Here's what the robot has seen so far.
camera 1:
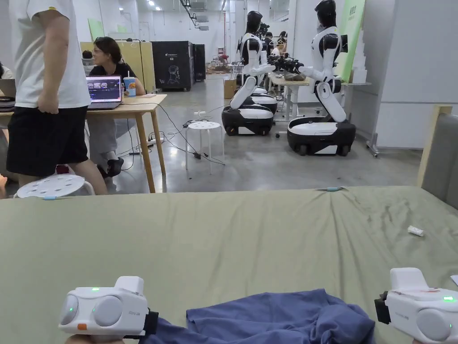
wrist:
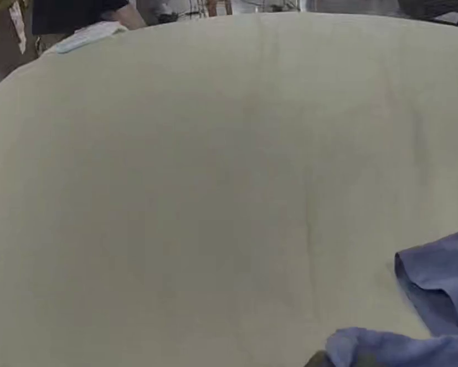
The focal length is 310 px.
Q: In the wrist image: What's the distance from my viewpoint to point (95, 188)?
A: About 34.2cm
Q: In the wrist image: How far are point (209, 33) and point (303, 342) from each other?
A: About 63.4cm
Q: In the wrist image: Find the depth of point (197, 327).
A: About 21.0cm
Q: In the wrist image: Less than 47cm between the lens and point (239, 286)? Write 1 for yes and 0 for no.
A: 1
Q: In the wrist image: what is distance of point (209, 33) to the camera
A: About 64.7cm
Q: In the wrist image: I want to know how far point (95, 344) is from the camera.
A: About 21.5cm
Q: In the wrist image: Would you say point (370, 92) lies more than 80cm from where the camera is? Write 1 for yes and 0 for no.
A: 0
